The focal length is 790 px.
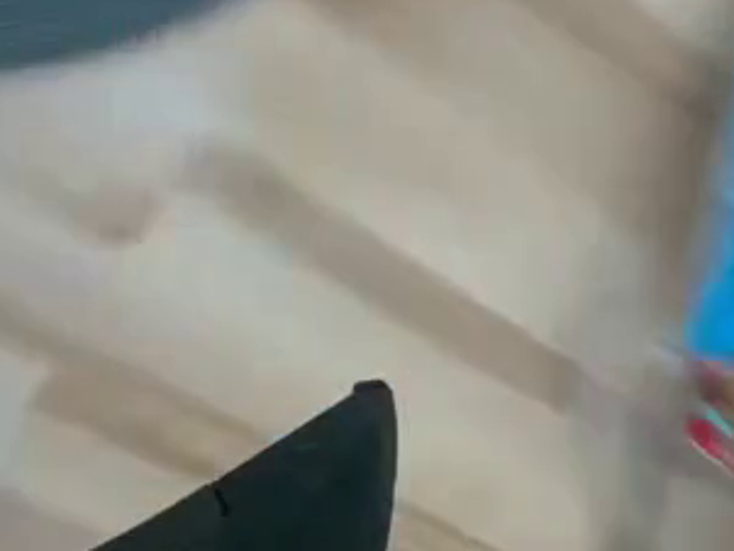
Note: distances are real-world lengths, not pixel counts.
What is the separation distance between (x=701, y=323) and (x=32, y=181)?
19.3 cm

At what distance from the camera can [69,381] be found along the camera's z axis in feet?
0.861

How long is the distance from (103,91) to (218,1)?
0.040m

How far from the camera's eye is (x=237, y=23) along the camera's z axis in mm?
229

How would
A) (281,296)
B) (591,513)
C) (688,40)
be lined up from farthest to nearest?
(591,513)
(281,296)
(688,40)

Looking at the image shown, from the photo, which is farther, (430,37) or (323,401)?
(323,401)

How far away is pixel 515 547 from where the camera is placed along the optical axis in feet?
0.916

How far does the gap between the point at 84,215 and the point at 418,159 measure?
0.097m

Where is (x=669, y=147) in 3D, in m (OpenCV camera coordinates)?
(0.093, -0.040, 0.234)

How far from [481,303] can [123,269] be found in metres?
0.107

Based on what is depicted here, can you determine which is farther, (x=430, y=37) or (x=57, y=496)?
(x=57, y=496)

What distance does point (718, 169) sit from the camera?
0.771 ft

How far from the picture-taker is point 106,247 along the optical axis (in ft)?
0.817

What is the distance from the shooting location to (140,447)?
0.269 m

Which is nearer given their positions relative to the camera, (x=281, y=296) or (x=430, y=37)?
(x=430, y=37)

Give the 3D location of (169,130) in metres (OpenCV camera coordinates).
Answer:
(-0.054, -0.041, 0.238)

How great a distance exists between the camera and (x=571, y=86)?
0.229 metres

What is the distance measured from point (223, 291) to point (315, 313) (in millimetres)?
28

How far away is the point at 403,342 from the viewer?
0.256 m

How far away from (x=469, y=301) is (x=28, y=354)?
0.133m

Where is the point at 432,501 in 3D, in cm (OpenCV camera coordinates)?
(2.3, 7.8, 27.4)

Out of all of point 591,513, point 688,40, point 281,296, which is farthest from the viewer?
point 591,513

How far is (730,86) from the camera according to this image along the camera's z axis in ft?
0.746
